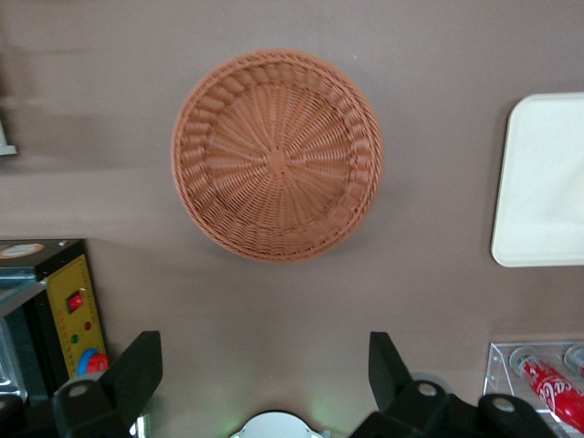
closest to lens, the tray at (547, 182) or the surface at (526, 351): the tray at (547, 182)
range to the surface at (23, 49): 502 mm
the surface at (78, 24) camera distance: 491 mm
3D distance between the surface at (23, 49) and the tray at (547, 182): 798 mm
